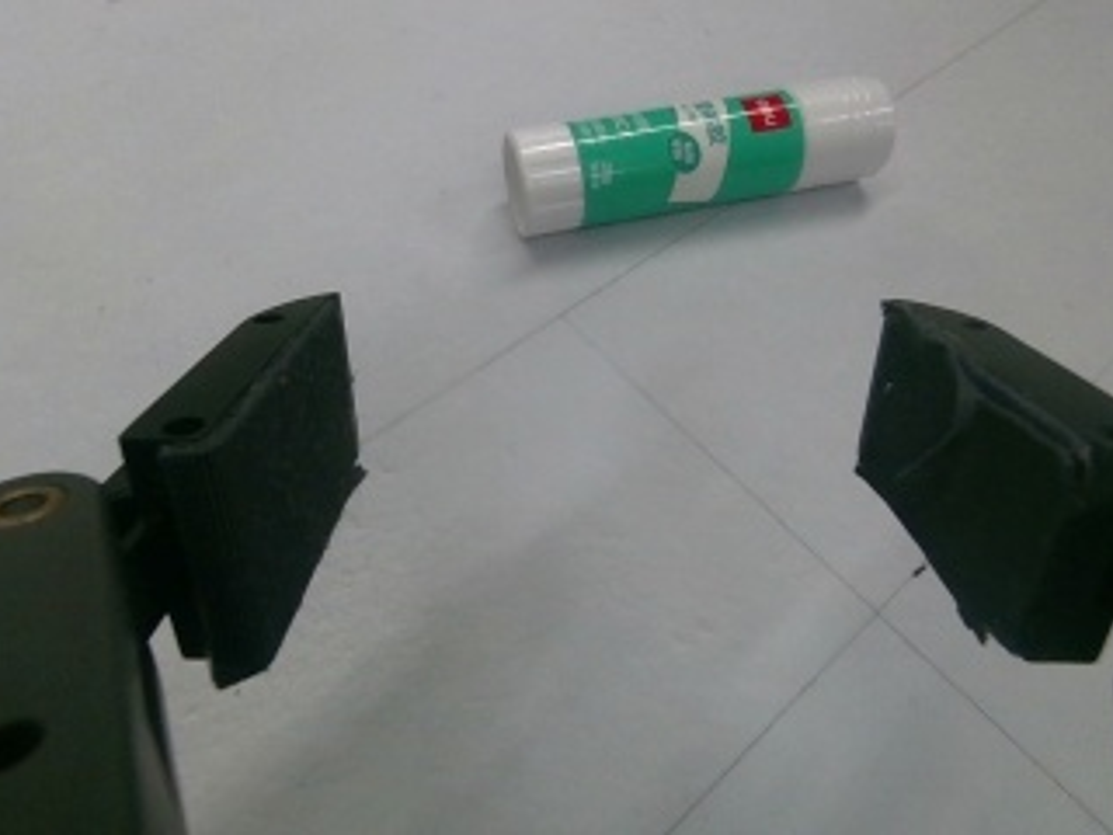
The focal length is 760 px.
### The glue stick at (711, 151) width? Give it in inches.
approx. 1.0 inches

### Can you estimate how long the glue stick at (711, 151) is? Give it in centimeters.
approx. 9.6 centimeters

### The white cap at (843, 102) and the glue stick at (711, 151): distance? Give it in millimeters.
approx. 37 millimeters

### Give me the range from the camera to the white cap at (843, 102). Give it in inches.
approx. 7.2 inches

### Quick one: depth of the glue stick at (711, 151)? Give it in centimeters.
approx. 17.9 centimeters

